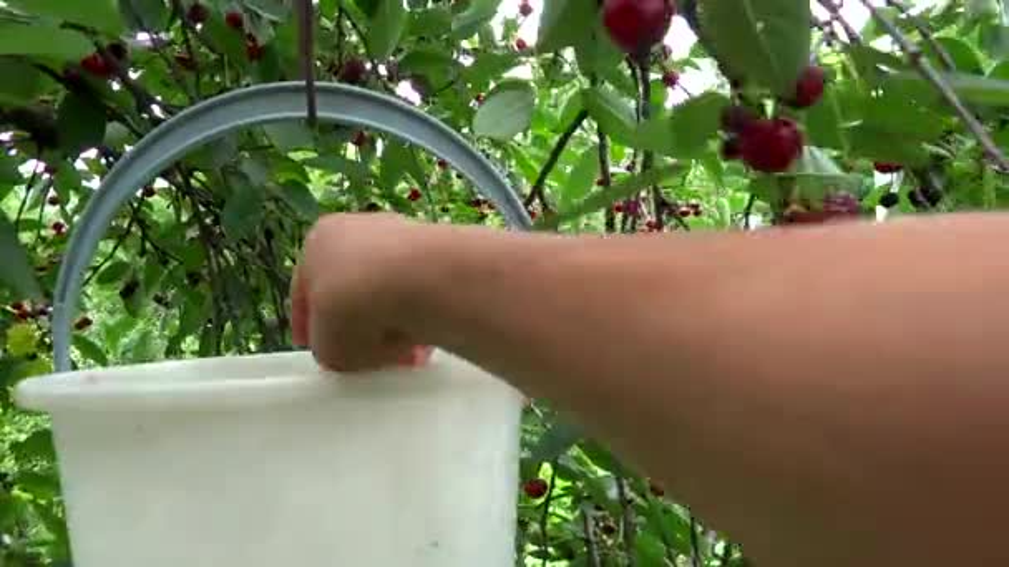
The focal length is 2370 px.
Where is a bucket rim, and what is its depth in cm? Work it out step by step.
Location: (236, 383)
Edges: (14, 393), (508, 387)
Span in the image = √((508 − 14)² + (393 − 387)²) = 494 px
Actual span ≈ 24.5 cm
Distance from the camera = focal length × actual span ÷ span in the image = 2370 × 24.5 ÷ 494 = 117.5 cm
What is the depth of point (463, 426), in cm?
121.8
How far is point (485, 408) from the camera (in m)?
1.23
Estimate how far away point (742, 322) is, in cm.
86.3
